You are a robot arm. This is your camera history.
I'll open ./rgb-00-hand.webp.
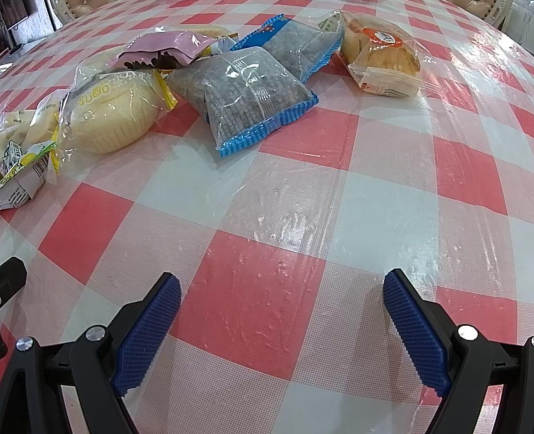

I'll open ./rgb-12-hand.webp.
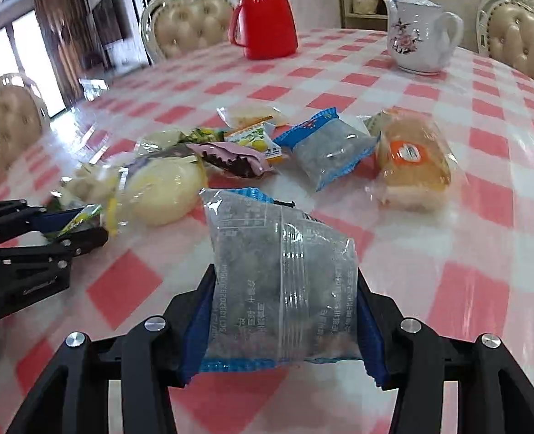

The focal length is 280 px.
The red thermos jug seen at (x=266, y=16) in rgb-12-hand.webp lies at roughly 50.8 centimetres from the camera.
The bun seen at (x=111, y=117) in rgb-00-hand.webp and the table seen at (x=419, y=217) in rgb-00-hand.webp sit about 19.1 centimetres from each other.
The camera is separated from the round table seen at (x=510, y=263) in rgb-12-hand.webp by 14.6 centimetres.
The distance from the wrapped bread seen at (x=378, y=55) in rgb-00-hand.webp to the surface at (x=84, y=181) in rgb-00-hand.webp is 22.2 centimetres.
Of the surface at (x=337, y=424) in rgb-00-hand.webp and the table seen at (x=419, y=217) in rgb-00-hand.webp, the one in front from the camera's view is the surface at (x=337, y=424) in rgb-00-hand.webp.
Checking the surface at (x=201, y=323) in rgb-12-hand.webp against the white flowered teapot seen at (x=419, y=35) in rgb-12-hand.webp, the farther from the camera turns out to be the white flowered teapot seen at (x=419, y=35) in rgb-12-hand.webp.
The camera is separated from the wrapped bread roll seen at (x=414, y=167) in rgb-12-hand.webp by 17.3 centimetres.
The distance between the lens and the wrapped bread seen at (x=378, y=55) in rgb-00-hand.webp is 16.3 centimetres.
